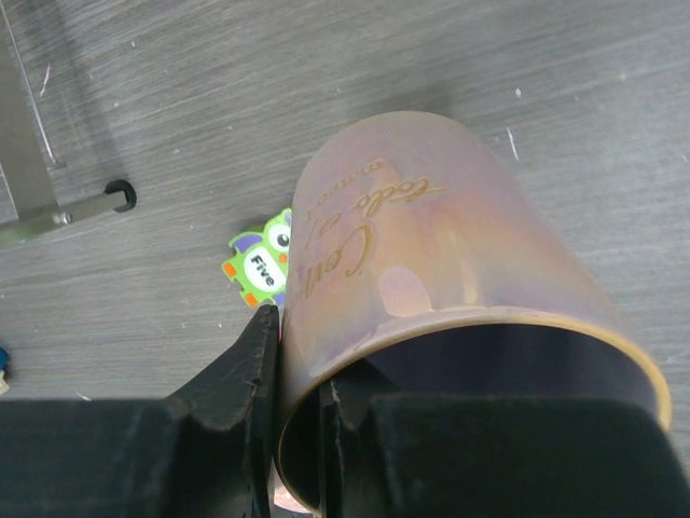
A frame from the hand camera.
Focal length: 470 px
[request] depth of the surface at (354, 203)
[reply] Around 5 in.
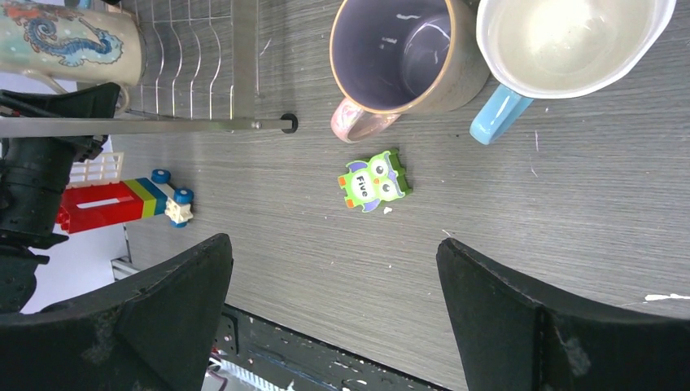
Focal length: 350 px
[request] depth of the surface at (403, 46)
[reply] Around 12 in.
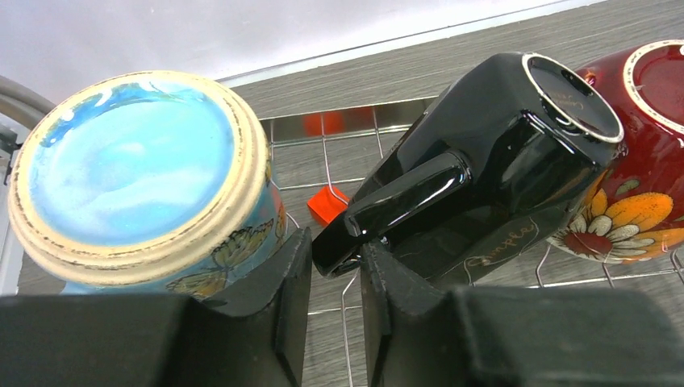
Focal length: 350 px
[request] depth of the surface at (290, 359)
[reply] Around 3 in.
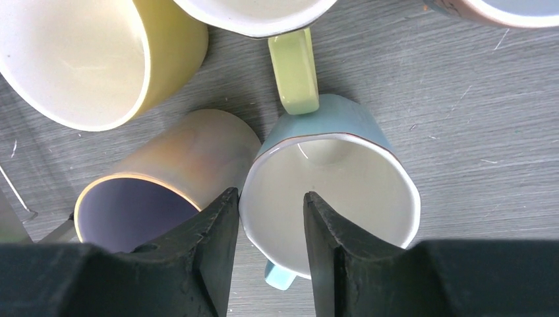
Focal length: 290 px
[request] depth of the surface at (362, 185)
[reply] Around 7 in.
